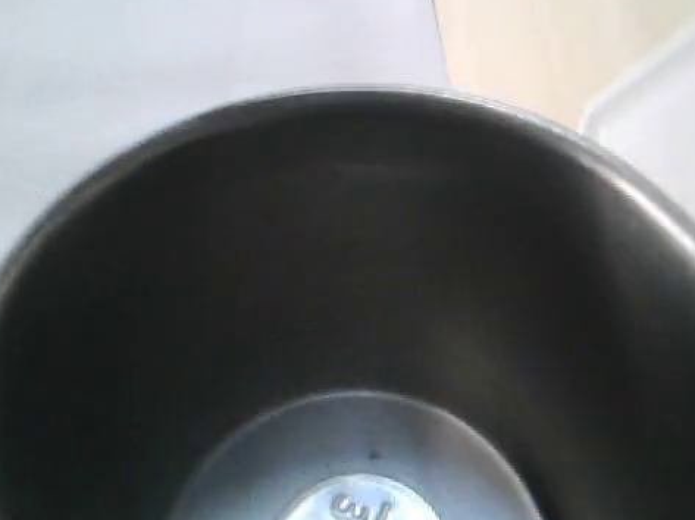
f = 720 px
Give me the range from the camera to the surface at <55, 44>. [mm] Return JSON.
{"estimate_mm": 609}

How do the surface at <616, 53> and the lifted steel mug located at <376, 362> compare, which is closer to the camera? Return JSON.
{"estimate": "lifted steel mug located at <376, 362>"}

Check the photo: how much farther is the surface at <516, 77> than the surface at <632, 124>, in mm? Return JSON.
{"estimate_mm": 120}

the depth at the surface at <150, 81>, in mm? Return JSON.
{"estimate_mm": 625}

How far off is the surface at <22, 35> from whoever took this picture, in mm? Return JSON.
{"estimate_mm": 603}

